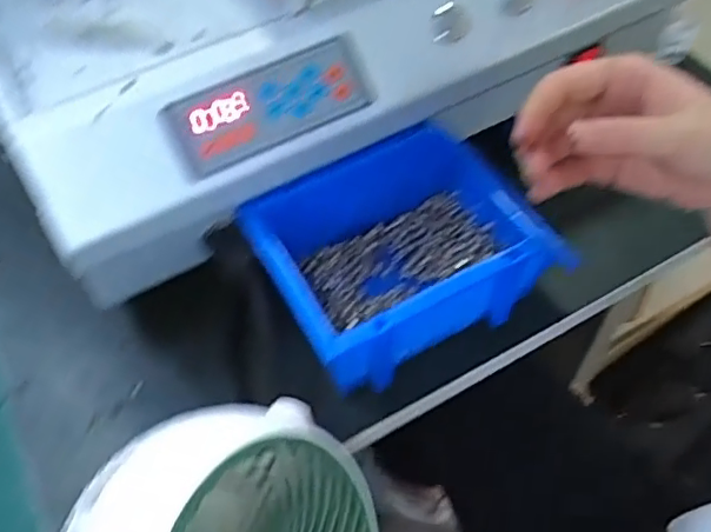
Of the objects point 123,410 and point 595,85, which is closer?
point 595,85

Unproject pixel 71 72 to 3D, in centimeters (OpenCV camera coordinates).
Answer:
(-15.8, -10.7, 38.2)

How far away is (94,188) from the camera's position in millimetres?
361

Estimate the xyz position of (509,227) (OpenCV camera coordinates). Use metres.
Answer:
(0.104, -0.026, 0.466)

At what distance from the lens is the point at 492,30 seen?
1.407 ft

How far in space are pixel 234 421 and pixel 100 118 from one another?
0.582 feet

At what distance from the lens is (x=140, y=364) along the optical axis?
0.443 metres

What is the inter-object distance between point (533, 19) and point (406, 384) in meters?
0.245

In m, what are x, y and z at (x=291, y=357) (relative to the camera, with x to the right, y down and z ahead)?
(-0.040, 0.057, 0.433)

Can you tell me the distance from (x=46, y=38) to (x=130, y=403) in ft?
0.733

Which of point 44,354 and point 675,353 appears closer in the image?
point 44,354

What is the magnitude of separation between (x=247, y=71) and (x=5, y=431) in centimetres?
26.9

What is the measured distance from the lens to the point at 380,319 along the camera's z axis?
367 mm

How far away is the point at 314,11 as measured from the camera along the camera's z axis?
0.402 meters

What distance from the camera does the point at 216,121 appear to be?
378 mm

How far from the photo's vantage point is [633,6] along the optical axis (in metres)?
0.469

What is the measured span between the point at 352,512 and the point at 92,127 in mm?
237

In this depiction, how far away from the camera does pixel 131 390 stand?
43.8 centimetres

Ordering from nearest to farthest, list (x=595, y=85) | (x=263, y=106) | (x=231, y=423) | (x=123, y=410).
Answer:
(x=231, y=423), (x=595, y=85), (x=263, y=106), (x=123, y=410)

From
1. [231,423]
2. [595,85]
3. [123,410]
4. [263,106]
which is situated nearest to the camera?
[231,423]

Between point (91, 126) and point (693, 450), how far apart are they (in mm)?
841

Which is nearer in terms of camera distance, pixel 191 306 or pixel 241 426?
pixel 241 426

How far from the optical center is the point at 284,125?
389 millimetres
